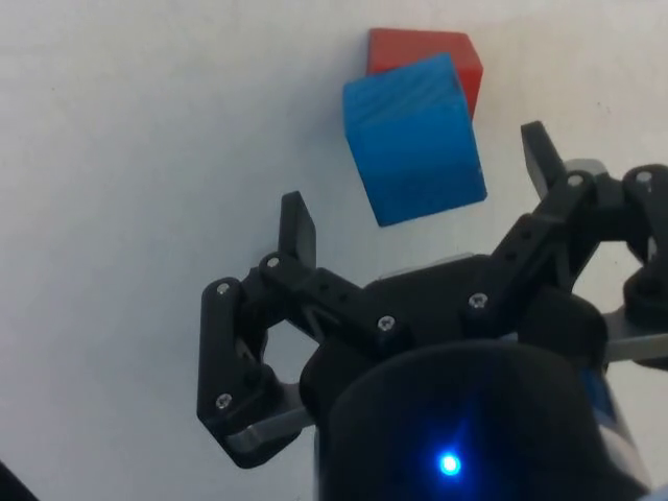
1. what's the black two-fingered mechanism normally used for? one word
Gripping
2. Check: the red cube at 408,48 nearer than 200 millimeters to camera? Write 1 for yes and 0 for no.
0
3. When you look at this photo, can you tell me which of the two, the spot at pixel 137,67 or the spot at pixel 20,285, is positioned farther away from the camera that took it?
The spot at pixel 20,285, I'd say.
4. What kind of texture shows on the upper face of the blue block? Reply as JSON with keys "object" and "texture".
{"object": "blue block", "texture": "streaky, like wood grain"}
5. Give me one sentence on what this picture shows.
A black two-fingered gripper with a lit blue light is open near a blue block that partly hides a red one on a pale surface.
